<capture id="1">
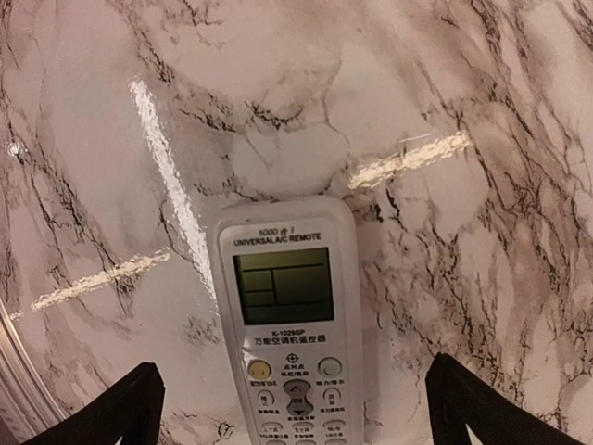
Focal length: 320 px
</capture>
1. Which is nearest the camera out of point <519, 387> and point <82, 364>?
point <519, 387>
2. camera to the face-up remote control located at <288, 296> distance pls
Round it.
11 cm
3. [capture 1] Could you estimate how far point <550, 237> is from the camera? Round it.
11 cm
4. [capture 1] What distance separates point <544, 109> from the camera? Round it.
10 cm
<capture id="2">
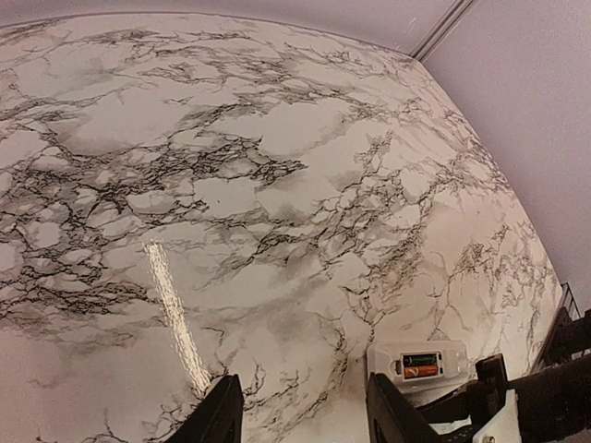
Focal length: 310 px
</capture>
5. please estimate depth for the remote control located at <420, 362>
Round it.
25 cm
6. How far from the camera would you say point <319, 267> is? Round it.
28 cm
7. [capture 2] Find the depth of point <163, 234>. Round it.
23 cm
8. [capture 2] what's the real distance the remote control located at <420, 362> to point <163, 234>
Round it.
24 cm
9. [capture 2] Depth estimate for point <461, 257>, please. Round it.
38 cm
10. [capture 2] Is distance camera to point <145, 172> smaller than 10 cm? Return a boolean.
false
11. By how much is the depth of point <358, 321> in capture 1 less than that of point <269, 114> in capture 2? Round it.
23 cm
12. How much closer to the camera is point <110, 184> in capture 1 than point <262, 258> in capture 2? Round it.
13 cm
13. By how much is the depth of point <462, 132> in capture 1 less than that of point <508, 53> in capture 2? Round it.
46 cm
